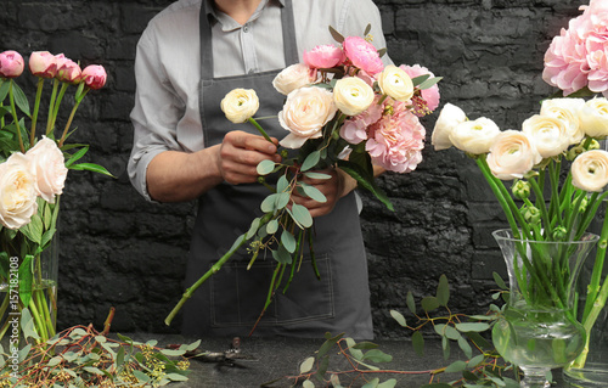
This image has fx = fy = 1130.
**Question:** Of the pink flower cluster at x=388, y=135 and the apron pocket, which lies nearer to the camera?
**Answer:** pink flower cluster

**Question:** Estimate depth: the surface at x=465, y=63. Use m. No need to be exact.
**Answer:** 3.3

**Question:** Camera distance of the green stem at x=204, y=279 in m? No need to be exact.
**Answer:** 1.9

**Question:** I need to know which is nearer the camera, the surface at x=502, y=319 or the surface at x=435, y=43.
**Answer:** surface at x=502, y=319

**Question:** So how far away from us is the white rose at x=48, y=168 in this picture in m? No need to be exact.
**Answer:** 1.7

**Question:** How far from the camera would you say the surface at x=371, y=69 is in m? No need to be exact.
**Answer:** 1.8

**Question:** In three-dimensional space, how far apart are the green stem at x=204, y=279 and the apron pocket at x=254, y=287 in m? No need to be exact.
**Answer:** 0.5

